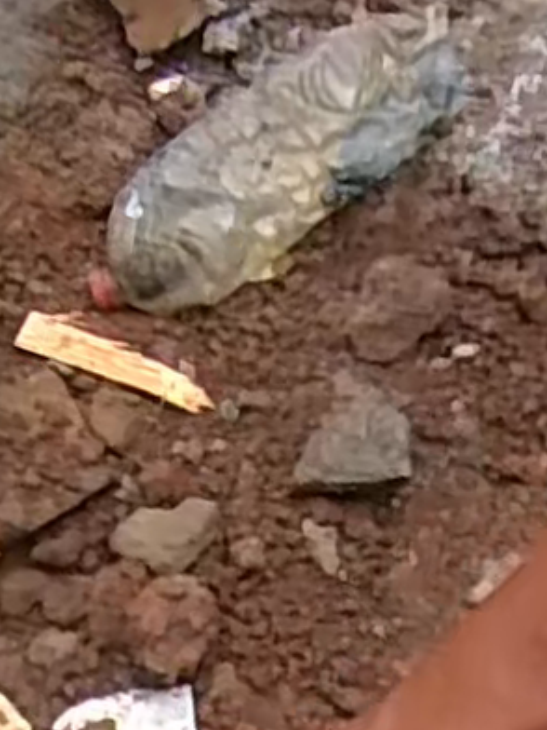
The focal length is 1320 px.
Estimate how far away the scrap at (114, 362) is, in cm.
92.6
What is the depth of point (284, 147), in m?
0.919
